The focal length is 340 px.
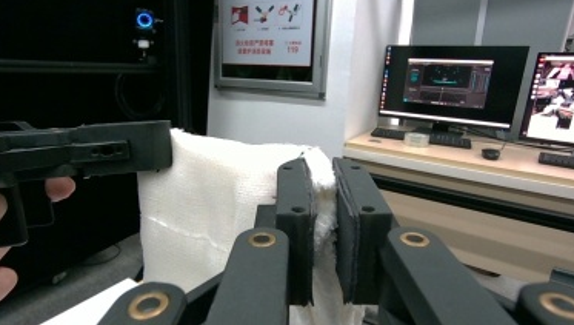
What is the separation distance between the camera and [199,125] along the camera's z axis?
5.170ft

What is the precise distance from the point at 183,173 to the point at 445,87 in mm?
1655

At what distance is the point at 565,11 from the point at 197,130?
1703 mm

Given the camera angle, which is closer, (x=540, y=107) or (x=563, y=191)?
(x=563, y=191)

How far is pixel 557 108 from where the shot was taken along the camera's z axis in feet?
4.313

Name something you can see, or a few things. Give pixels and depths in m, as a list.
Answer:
- towel (211,204): 0.164 m

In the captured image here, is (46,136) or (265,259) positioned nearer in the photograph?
(265,259)

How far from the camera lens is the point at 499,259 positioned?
1.252m

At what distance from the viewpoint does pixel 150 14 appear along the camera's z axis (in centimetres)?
141.9

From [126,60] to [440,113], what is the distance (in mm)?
1455

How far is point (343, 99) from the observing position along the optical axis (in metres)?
1.416

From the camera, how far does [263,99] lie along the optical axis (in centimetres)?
163.9

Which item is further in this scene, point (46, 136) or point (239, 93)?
point (239, 93)

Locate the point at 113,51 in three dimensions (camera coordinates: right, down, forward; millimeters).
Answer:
(-717, -458, 1383)

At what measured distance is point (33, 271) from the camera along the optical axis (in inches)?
57.60

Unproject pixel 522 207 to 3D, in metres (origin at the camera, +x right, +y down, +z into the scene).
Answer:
(0.631, 0.120, 0.882)

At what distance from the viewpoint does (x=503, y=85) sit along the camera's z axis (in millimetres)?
1439

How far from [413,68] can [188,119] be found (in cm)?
111.3
